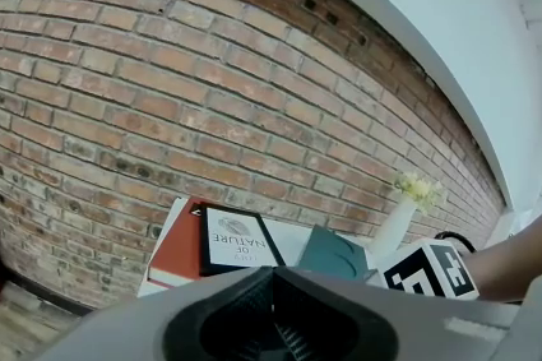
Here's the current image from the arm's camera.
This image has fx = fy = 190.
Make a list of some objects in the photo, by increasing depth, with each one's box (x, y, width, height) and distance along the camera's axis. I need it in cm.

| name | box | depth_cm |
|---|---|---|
| red book | [148, 198, 56, 89] | 25.5 |
| teal book | [297, 226, 70, 53] | 39.3 |
| yellow white flower | [394, 172, 49, 40] | 52.7 |
| white vase | [369, 195, 48, 64] | 59.0 |

